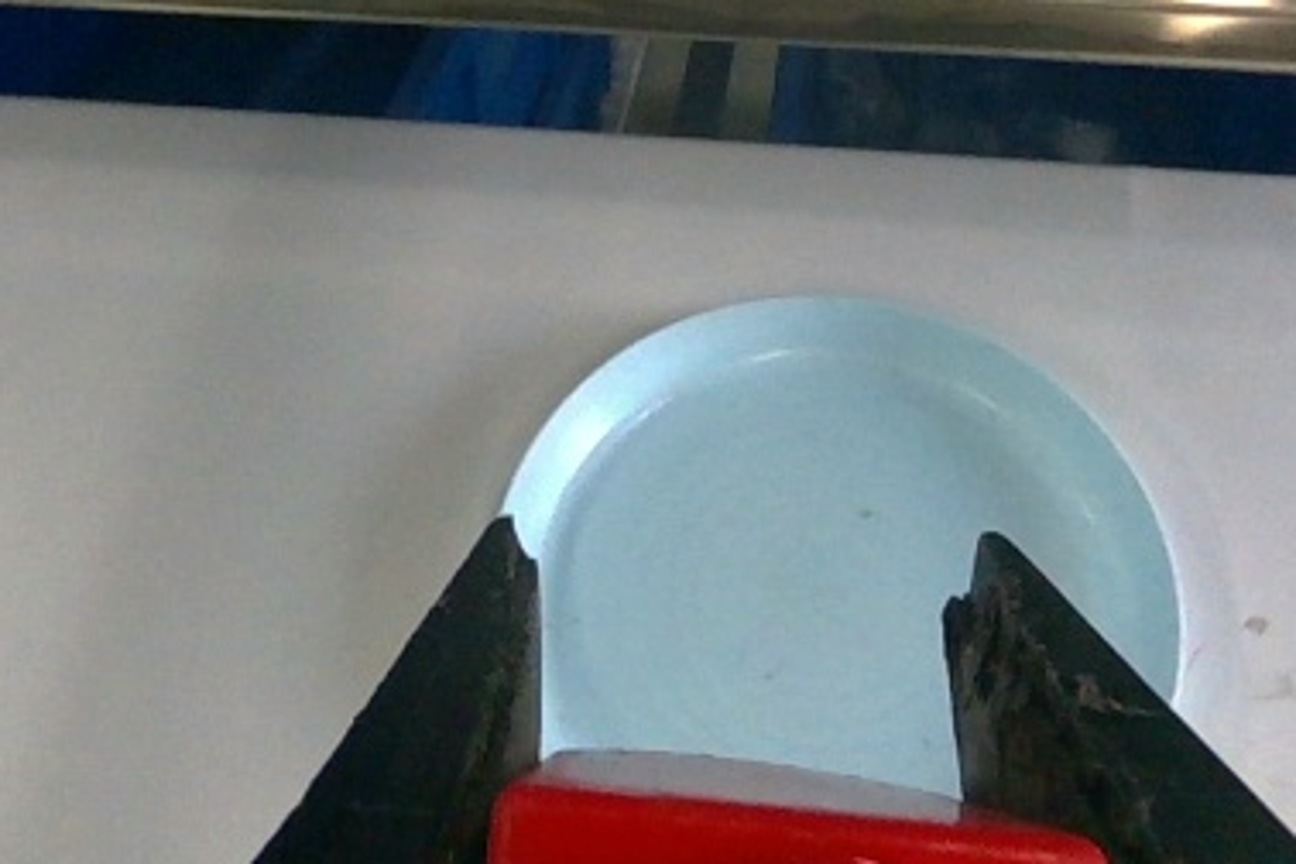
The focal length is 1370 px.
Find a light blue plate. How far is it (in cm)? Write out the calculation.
Position in the image: (756, 505)
Endpoints: (505, 506), (1170, 574)
Size in pixels = √((1170 - 505)² + (574 - 506)²) = 668 px
Real size ≈ 18.4 cm
Depth = focal length × real size / size in pixels = 1370 × 18.4 / 668 = 37.7 cm
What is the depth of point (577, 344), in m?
0.452
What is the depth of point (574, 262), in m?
0.477
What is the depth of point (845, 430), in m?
0.418
